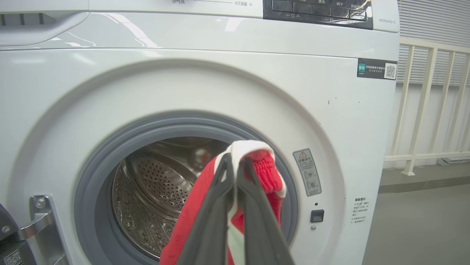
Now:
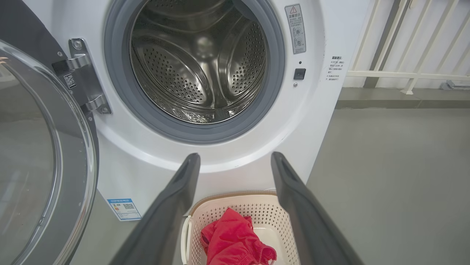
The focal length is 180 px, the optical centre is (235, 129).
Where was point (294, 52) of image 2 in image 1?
[308, 194]
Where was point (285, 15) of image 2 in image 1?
[294, 160]
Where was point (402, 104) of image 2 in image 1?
[409, 188]
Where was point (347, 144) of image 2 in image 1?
[368, 252]
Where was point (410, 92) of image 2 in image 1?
[412, 173]
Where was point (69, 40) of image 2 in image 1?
[31, 198]
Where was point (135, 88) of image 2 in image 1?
[110, 242]
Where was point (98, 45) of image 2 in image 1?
[67, 200]
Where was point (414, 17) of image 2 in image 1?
[395, 106]
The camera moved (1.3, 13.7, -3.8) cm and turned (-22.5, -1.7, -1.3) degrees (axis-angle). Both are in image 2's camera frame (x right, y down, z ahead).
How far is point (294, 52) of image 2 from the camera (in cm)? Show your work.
In image 1: (308, 194)
Lens distortion: small
Without the rotation = (308, 194) rotated by (22.5, 1.7, 1.3) degrees = (309, 123)
Parallax in y = 123 − 52 = 71 px
Pixels from centre = 123 − 129 = -6 px
Depth = (focal length × move down − pixels from centre × move ahead) / parallax = (180 × 13.7 − (-6) × (-3.8)) / 71 = (2466 − 22.8) / 71 = 2443.2 / 71 = 34.4 cm
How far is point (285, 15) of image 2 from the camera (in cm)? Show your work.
In image 1: (294, 160)
Lens distortion: small
Without the rotation = (294, 160) rotated by (22.5, 1.7, 1.3) degrees = (301, 90)
Parallax in y = 90 − 15 = 75 px
Pixels from centre = 90 − 129 = -39 px
Depth = (focal length × move down − pixels from centre × move ahead) / parallax = (180 × 13.7 − (-39) × (-3.8)) / 75 = (2466 − 148.2) / 75 = 2317.8 / 75 = 30.9 cm
